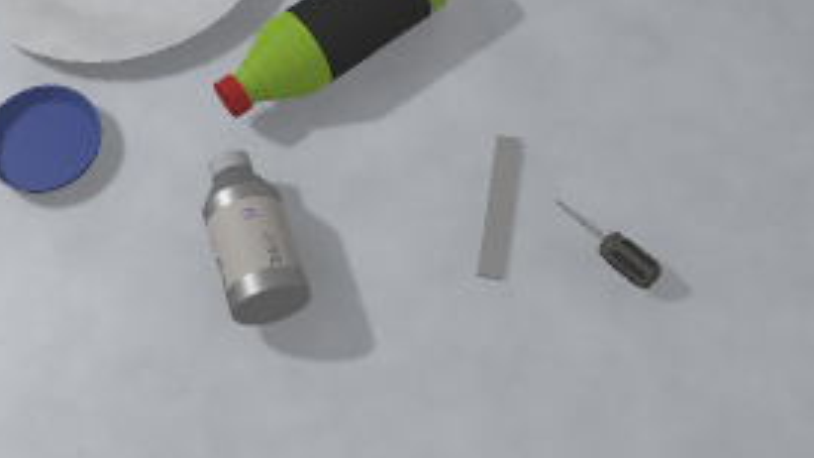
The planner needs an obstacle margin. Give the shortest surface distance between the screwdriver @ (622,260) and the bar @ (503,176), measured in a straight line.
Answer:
30mm
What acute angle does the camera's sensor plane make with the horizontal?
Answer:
26°
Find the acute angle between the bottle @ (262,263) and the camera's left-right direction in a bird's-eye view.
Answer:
72°
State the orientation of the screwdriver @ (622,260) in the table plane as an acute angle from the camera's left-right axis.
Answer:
45°
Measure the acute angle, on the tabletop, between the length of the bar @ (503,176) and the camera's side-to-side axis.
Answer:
81°
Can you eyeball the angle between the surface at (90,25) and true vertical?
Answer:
74°
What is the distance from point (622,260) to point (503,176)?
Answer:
108mm
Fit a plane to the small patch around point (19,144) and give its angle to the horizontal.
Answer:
0°
